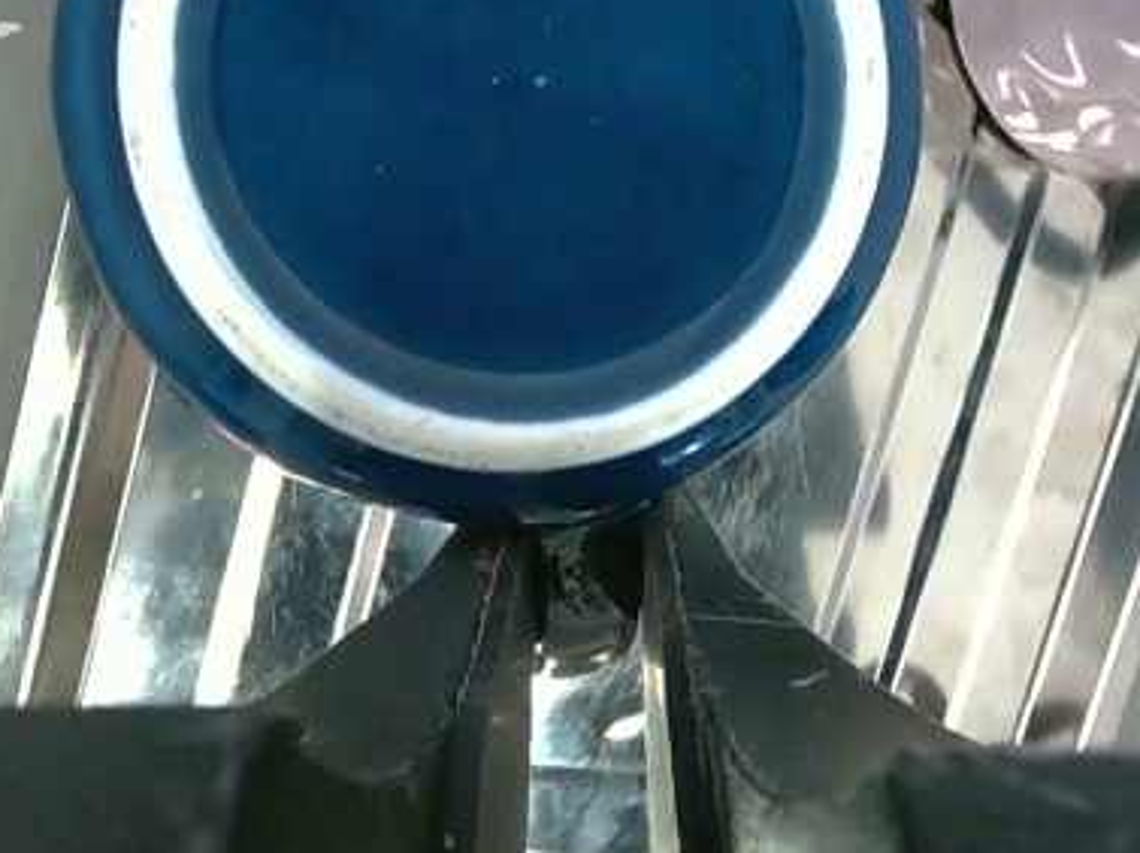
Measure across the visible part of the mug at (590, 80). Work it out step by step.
Real size ≈ 7.8 cm
Endpoints: (55, 80), (917, 80)
Apparent size = 917 − 55 = 862 px
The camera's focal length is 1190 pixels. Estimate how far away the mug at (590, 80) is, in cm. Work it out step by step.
Distance = focal length × real size ÷ apparent size = 1190 × 7.8 ÷ 862 = 10.8 cm
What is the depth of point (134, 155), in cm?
10.0
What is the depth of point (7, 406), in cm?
20.0
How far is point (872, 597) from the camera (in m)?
0.27
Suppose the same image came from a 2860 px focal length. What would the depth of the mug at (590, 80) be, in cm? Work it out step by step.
Distance = focal length × real size ÷ apparent size = 2860 × 7.8 ÷ 862 = 25.9 cm
